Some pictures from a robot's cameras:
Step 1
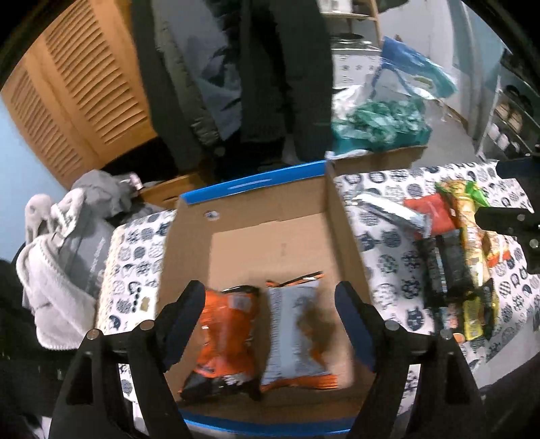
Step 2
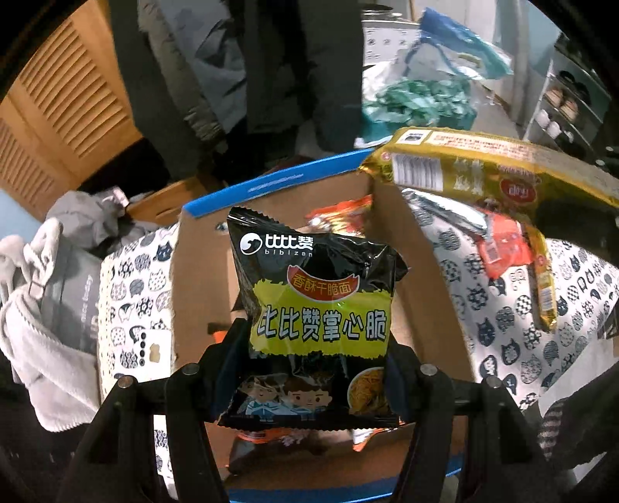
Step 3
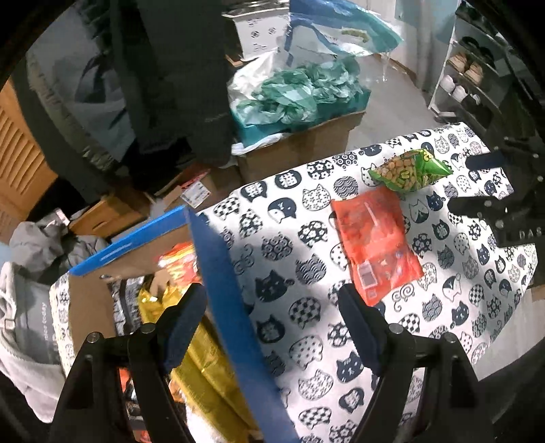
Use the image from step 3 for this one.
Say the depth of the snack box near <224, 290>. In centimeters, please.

19.1 cm

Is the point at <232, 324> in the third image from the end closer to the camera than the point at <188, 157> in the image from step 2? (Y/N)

Y

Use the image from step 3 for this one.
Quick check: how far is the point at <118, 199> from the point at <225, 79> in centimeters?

57.1 cm

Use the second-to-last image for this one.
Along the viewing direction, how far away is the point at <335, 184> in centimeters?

25.8 cm

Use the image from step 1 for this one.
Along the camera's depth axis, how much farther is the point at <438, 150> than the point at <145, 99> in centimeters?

39.4 cm

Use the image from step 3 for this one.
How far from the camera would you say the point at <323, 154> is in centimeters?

55.7 cm

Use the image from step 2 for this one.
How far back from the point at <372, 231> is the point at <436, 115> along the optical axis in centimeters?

9.0 cm

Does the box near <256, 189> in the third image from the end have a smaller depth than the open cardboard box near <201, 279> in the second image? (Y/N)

N

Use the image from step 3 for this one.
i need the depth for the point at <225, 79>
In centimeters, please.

30.1 cm

